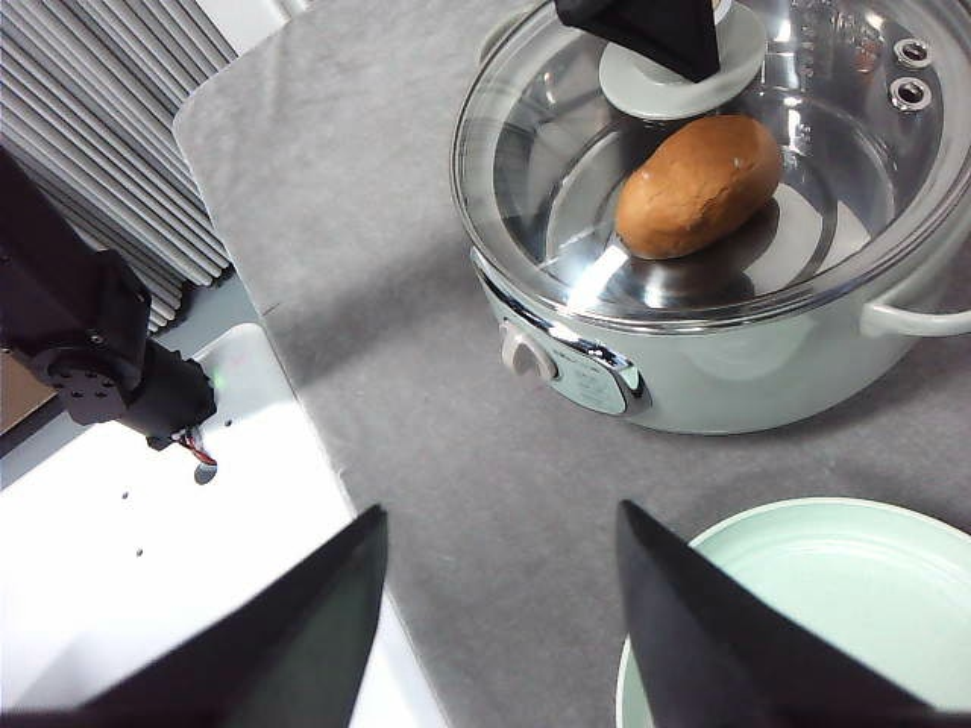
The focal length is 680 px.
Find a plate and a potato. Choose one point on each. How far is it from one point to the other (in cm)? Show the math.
Plate: pixel (871, 575), depth ≈ 32.9 cm
Potato: pixel (713, 173), depth ≈ 34.7 cm
Offset in the image plane ≈ 20.9 cm
Depth offset = 34.7 - 32.9 = 1.8 cm
Distance = √(offset in the image plane² + depth offset²) = √(20.9² + 1.8²) = 21.0 cm
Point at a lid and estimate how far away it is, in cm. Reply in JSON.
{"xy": [861, 97], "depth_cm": 34.9}
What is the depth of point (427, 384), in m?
0.469
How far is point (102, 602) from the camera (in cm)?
47.7
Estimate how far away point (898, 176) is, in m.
0.335
